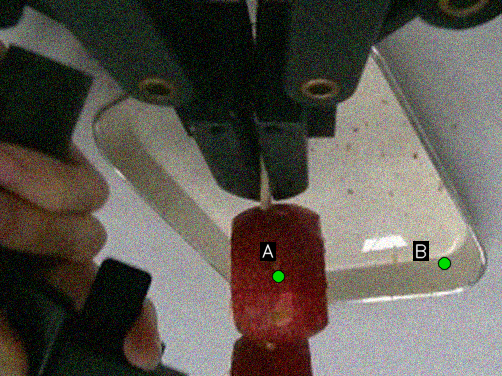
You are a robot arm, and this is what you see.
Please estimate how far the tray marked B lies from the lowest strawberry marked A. Just about 15.0 cm.
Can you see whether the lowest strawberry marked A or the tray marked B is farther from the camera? The tray is farther.
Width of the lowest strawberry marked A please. Around 1.9 cm across.
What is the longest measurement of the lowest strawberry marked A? around 2.7 cm
